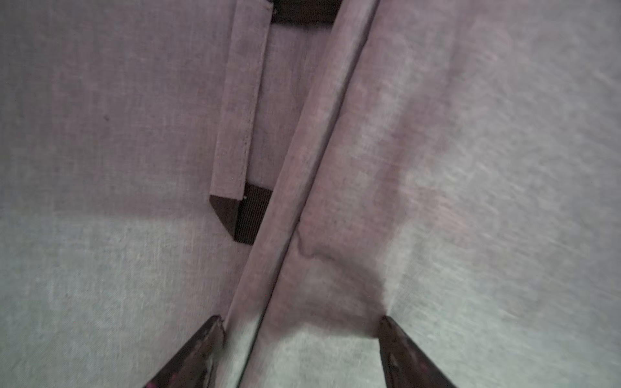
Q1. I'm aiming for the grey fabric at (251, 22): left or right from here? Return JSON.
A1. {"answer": "left"}

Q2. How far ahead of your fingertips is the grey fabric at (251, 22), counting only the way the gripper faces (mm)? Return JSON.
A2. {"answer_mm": 66}

